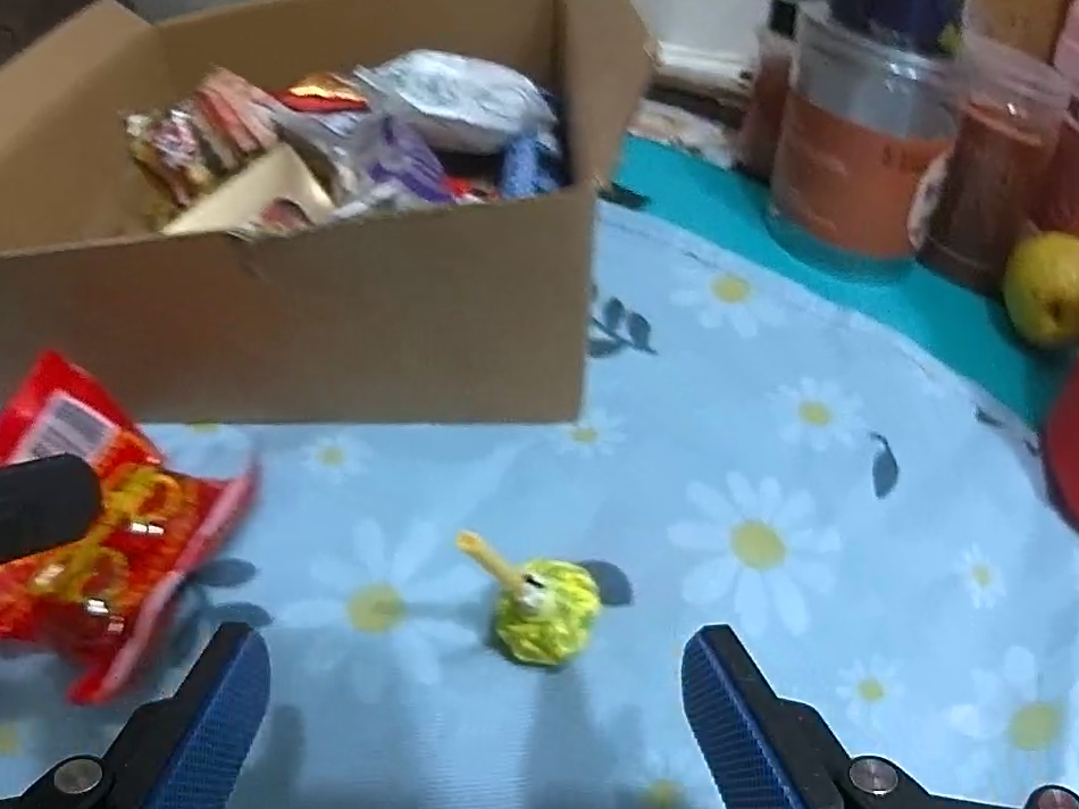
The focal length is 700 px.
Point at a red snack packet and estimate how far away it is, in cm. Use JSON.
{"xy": [95, 602], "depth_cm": 15.2}
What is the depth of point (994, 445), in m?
0.199
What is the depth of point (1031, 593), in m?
0.161
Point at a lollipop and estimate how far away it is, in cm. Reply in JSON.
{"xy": [550, 602], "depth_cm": 15.7}
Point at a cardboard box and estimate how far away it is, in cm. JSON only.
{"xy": [14, 202], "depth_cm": 22.3}
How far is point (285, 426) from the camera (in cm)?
22.4
